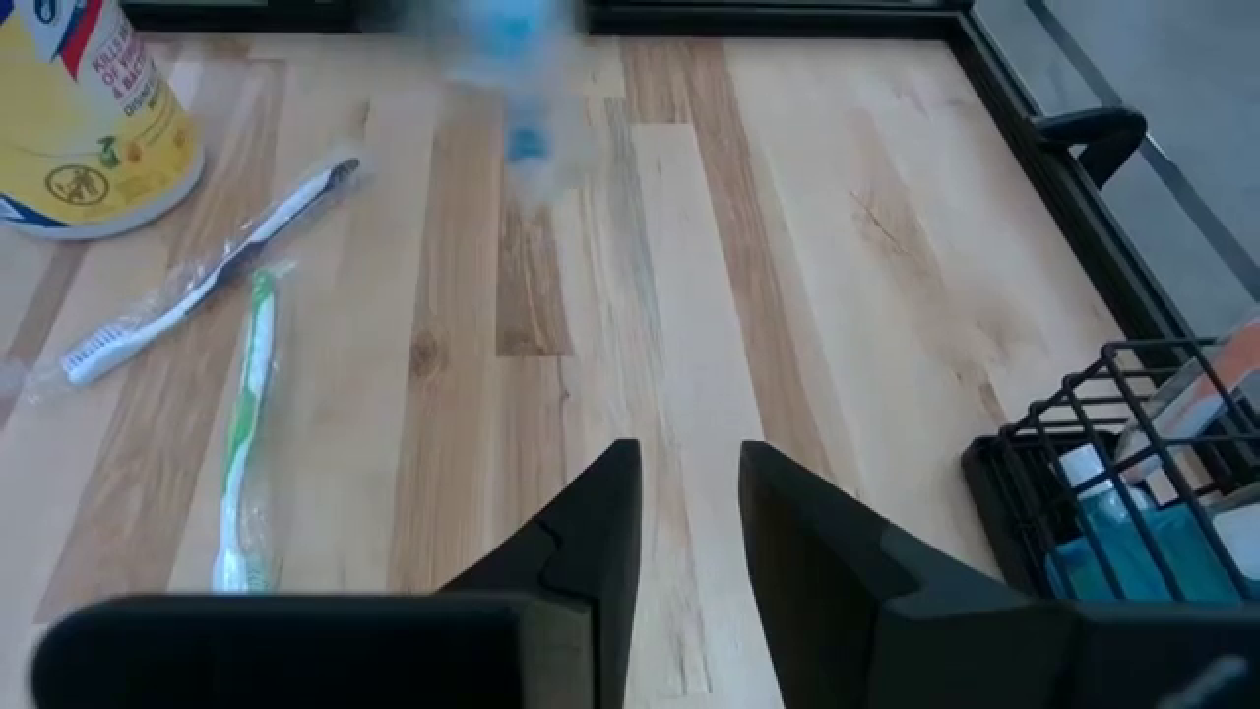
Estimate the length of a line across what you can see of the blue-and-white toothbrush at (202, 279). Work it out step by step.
Real span ≈ 18.6 cm
Endpoints: (67, 377), (359, 168)
Span in the image = √((359 - 67)² + (377 - 168)²) = 359 px
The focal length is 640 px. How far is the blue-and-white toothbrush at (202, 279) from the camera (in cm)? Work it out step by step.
Distance = focal length × real span / span in the image = 640 × 18.6 / 359 = 33.2 cm
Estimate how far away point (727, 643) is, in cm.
26.4
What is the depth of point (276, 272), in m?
0.349
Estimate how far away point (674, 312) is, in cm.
35.4
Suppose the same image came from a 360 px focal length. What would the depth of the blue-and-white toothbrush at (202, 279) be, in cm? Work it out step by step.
Distance = focal length × real span / span in the image = 360 × 18.6 / 359 = 18.7 cm
